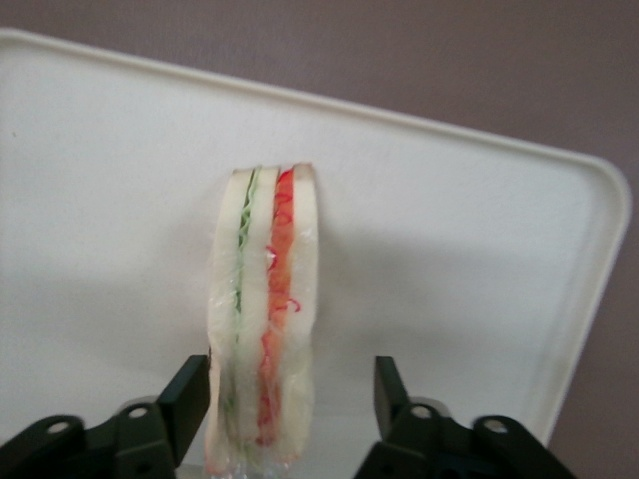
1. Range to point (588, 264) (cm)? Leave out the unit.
24.0
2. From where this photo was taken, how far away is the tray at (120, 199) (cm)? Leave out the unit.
22.3
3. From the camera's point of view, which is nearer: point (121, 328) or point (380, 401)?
point (380, 401)
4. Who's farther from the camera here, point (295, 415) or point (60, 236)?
point (60, 236)
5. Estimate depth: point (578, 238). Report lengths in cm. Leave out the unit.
23.7
